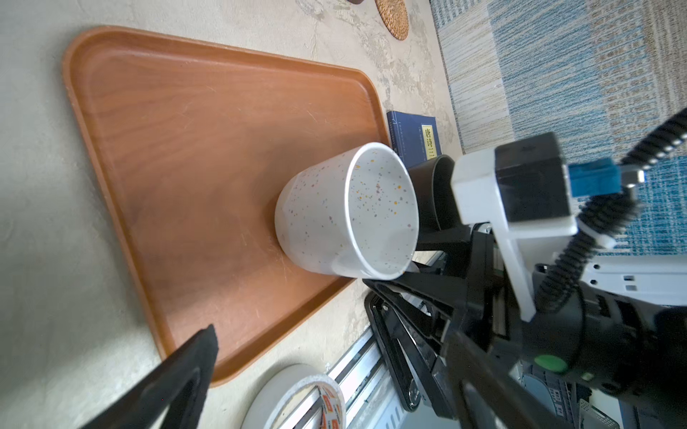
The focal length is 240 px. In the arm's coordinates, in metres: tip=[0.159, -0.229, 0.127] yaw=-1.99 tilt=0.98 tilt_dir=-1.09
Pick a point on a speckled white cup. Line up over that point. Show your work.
Speckled white cup: pixel (334, 215)
Where the gripper would land: (221, 311)
Error right in the picture ≈ 0.030 m
Error up in the picture ≈ 0.057 m
Picture right, in the arm's axes = (cos(yaw), sin(yaw)) = (cos(-1.99), sin(-1.99)) = (-0.407, -0.913)
Picture up, in the arm's axes = (-sin(yaw), cos(yaw)) = (0.913, -0.407)
Move = error right × picture right + error up × picture up = 0.030 × (-0.407, -0.913) + 0.057 × (0.913, -0.407) = (0.040, -0.051) m
New position = tip + move = (0.159, -0.229) + (0.040, -0.051) = (0.199, -0.280) m
Distance to move = √(0.040² + (-0.051)²) = 0.065 m
Lined up before the move (within 0.02 m)? 0.065 ≥ 0.02, so no
